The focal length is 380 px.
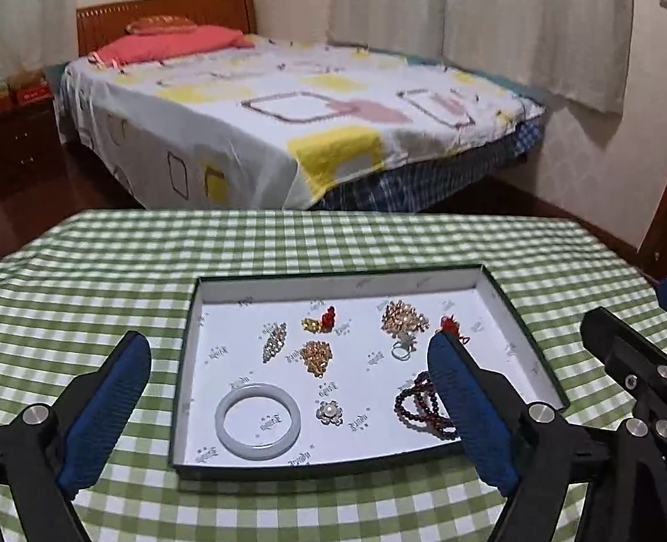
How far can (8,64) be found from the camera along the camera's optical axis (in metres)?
1.29

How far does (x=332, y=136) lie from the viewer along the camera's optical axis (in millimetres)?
658

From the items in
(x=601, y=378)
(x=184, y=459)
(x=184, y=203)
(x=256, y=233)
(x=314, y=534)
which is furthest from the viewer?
(x=184, y=203)

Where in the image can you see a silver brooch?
(273, 342)

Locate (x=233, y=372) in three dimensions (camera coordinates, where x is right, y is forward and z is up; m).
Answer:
(-0.089, 0.332, -0.095)

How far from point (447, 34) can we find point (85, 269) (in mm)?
1885

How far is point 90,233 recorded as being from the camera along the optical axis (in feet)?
1.67

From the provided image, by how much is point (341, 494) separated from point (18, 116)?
2187 millimetres

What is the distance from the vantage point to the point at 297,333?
1.244 feet

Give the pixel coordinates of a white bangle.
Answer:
[258,420]

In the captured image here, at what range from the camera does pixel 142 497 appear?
8.82 inches

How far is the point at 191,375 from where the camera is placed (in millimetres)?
316

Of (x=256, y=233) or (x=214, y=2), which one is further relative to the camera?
(x=214, y=2)

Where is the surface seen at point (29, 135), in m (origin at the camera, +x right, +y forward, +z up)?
(-1.618, 1.446, 0.696)

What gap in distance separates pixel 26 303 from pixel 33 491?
44.1cm

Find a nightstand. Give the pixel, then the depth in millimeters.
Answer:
(23,142), 1438 millimeters

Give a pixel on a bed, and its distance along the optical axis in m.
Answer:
[291,127], 0.674 m

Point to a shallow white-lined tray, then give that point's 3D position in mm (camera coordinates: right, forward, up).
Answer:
(352,468), at (17, 252, -145)

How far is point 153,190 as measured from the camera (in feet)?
3.37

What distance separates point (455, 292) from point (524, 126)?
4.188 feet

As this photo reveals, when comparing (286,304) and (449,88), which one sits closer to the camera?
(286,304)

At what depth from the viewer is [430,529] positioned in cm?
23.0
